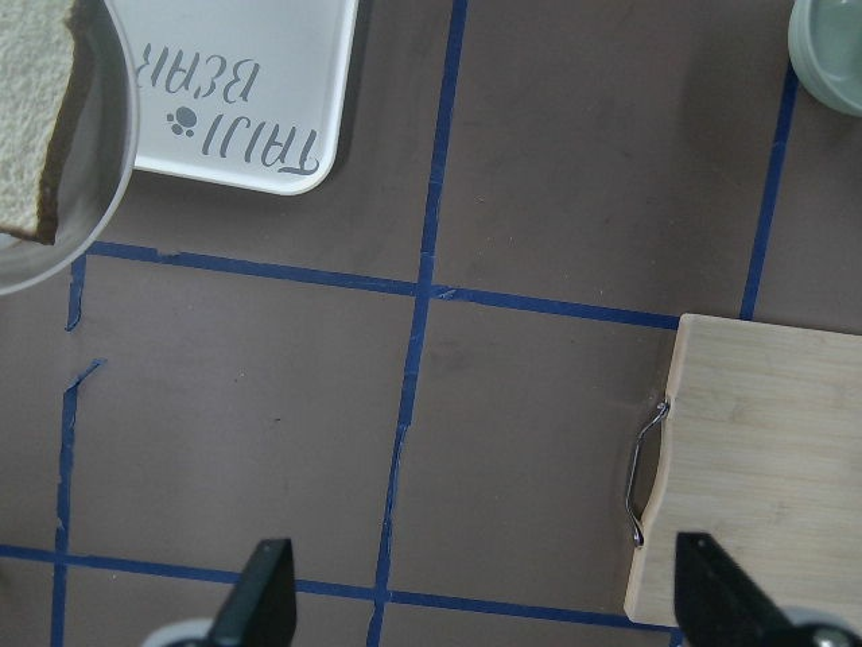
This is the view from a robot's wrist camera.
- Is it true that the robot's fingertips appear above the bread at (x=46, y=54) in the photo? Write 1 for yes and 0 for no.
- 0
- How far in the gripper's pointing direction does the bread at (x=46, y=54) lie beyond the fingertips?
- About 4.6 in
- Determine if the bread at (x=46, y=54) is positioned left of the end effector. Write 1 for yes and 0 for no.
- 1
